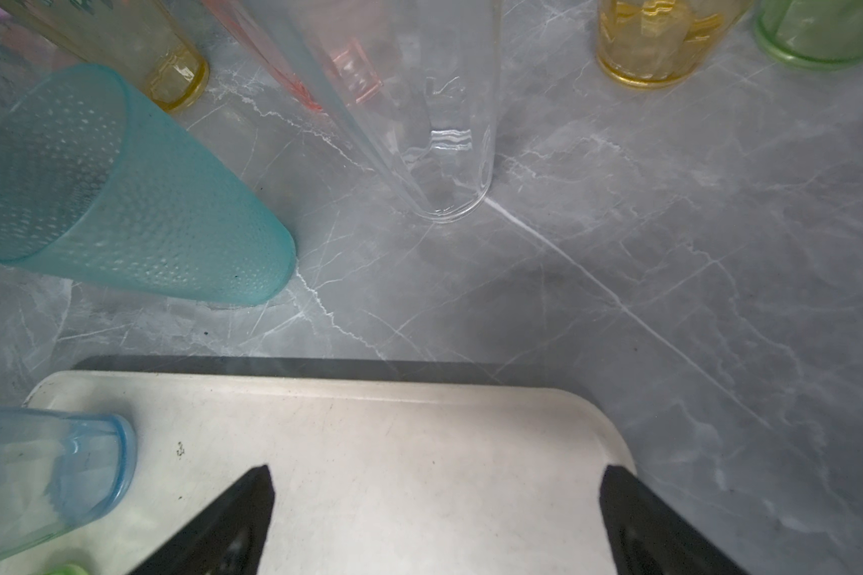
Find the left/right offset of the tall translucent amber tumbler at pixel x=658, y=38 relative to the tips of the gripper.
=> 0.117 metres to the right or so.
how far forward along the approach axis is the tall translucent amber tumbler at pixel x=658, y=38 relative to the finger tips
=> 0.147 metres along the approach axis.
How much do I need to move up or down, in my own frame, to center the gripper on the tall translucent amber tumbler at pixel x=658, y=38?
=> Approximately 0.118 metres up.
